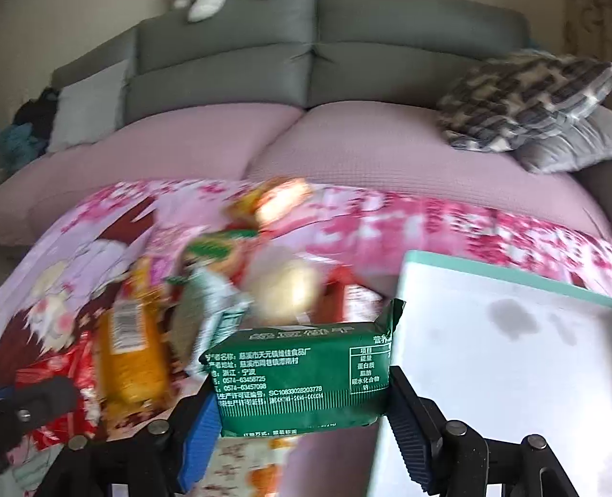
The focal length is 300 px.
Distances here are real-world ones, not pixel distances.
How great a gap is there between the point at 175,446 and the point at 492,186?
0.50 m

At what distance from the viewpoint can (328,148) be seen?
0.50 m

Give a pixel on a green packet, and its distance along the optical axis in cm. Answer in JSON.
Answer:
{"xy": [306, 376], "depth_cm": 9.3}

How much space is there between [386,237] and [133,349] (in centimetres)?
26.0

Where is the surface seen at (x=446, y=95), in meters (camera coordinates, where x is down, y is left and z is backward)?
(-0.392, -0.342, -0.601)

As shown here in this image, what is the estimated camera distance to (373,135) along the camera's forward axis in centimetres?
52.6

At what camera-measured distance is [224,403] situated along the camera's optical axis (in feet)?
0.29

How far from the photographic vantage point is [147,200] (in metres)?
0.39

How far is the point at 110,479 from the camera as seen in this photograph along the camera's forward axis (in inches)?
1.91

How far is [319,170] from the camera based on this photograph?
45.3cm

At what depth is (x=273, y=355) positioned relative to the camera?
9.2 centimetres

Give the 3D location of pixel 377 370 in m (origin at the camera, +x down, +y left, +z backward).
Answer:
(0.042, -0.025, -0.095)

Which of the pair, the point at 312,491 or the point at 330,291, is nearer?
the point at 312,491

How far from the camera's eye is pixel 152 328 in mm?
191

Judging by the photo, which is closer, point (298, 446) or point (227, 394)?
point (227, 394)

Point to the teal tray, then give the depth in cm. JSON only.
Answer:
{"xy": [514, 371], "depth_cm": 17.7}

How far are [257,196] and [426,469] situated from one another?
0.30 metres

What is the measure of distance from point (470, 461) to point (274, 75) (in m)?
1.04

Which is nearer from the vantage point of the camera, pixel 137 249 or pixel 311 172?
pixel 137 249
